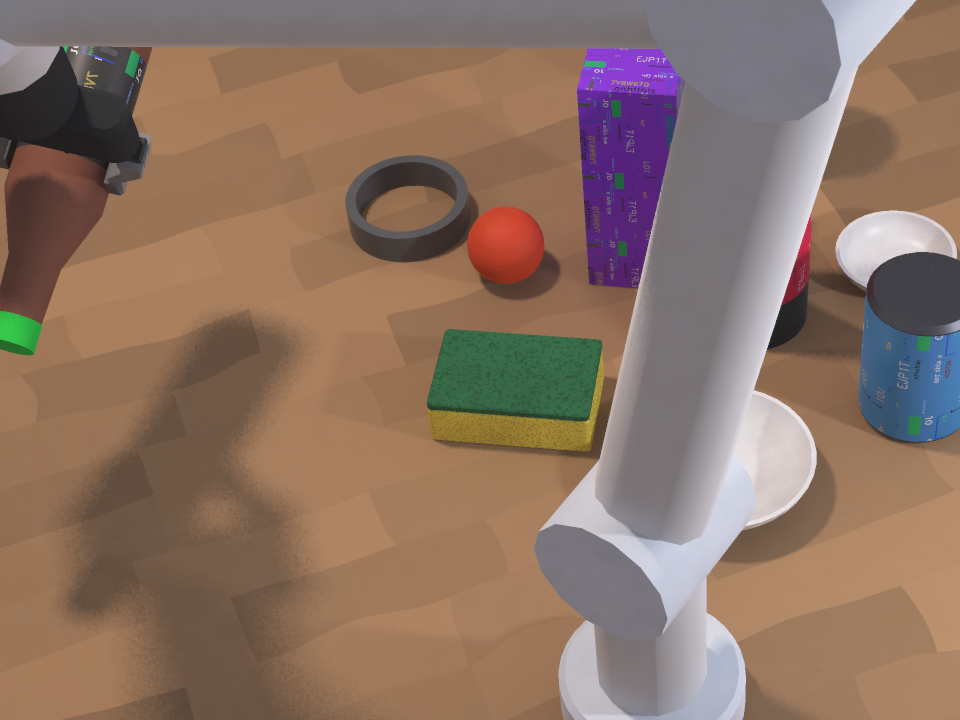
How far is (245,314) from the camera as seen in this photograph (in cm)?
145.2

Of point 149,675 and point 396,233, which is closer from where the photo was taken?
point 149,675

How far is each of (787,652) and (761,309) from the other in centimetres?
39.6

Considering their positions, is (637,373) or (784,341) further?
(784,341)

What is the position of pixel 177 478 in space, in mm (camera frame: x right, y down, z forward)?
(-204, 80, 1351)

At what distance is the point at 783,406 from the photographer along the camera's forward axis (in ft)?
4.304

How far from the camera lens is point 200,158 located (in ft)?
5.167

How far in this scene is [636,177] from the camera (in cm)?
135.8

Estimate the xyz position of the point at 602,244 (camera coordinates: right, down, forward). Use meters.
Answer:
(0.086, -0.081, 1.411)

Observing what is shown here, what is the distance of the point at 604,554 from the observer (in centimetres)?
102.9

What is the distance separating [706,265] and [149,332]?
68.5 cm

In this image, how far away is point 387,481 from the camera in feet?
4.375

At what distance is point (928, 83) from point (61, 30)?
854mm

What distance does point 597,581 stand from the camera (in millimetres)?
1051

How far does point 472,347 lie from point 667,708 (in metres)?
0.317

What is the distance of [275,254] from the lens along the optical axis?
4.897ft

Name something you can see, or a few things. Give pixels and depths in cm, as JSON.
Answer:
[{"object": "box", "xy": [624, 155], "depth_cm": 134.5}, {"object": "ball", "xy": [505, 245], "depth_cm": 141.1}]

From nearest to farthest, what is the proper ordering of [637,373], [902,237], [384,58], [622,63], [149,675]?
[637,373], [149,675], [622,63], [902,237], [384,58]
